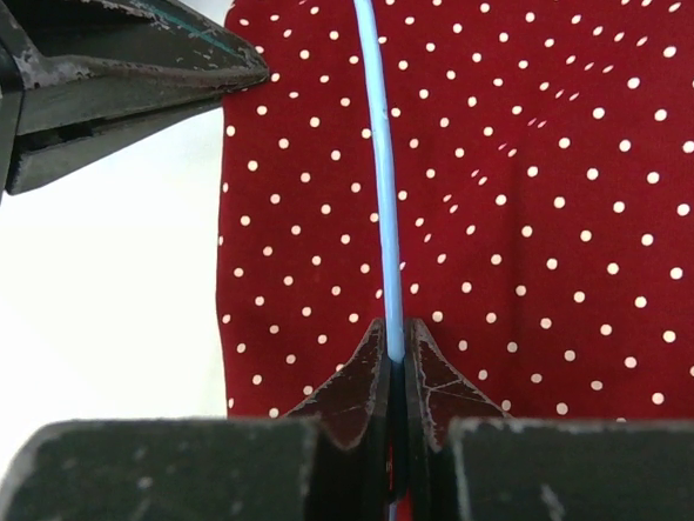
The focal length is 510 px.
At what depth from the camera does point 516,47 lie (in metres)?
0.160

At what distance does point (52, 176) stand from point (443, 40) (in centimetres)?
12.3

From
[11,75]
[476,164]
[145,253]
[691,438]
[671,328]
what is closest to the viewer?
[691,438]

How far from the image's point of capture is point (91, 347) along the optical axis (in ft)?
0.886

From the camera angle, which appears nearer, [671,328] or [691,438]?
[691,438]

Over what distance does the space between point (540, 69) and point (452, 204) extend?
0.052m

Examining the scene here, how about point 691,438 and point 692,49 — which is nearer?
point 691,438

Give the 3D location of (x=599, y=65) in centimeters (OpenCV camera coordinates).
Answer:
(7.6, -5.9, 14.6)

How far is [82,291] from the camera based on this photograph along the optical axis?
0.287m

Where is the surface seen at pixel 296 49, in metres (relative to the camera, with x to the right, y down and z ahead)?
(-0.016, -0.070, 0.173)

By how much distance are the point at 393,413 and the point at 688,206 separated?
10.2 centimetres

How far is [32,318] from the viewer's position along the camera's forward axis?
30.3cm

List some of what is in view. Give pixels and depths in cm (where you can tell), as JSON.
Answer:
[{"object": "hanger wire", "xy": [382, 162]}, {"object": "skirt", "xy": [613, 221], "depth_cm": 13.6}]

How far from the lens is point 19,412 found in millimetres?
285

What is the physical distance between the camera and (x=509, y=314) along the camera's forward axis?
144 mm

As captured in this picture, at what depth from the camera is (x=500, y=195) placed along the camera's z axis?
0.486 feet

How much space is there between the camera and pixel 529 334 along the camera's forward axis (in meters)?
0.142

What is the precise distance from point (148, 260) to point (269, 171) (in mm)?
123
